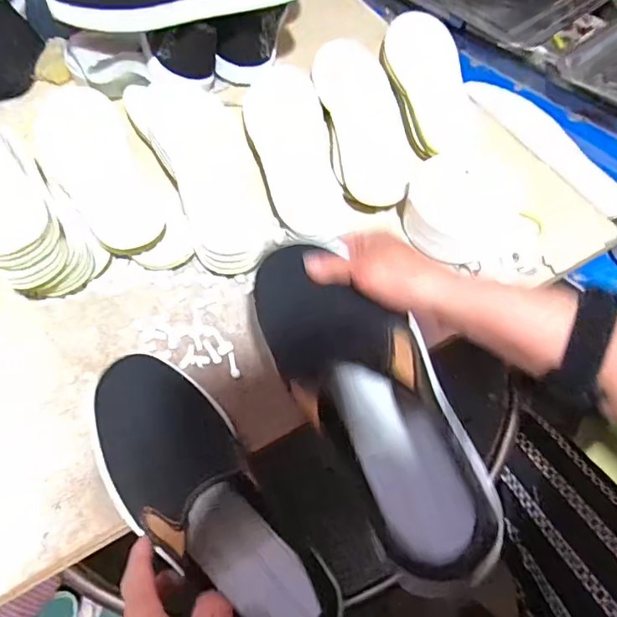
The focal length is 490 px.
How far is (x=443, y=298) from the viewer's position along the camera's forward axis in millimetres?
323

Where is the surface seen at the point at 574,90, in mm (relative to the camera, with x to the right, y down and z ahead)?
(379, -311, 696)

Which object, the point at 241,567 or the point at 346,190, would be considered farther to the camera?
the point at 346,190

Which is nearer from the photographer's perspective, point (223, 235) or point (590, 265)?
point (223, 235)

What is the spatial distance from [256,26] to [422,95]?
21.1cm

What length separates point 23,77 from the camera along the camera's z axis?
23.78 inches

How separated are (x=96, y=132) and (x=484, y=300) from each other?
1.464ft

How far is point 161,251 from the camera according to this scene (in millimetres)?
485

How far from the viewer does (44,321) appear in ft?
1.488

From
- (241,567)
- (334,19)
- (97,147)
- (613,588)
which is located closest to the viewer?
(241,567)

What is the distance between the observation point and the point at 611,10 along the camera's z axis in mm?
847

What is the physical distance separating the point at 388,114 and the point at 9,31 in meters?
0.476

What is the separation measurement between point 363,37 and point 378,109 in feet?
0.518

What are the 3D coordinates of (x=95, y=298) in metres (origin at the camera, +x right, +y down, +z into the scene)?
(-0.203, -0.009, 0.466)

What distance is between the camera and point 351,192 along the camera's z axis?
20.48 inches

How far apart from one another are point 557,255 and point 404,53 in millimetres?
310

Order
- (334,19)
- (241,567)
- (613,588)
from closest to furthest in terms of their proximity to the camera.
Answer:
(241,567)
(613,588)
(334,19)

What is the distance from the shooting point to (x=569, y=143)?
0.634 meters

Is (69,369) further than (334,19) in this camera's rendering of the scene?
No

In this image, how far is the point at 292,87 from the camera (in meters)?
0.594

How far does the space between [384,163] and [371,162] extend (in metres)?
0.014

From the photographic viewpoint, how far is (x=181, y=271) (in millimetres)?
481

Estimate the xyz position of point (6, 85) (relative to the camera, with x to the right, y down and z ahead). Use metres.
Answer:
(-0.362, -0.268, 0.586)
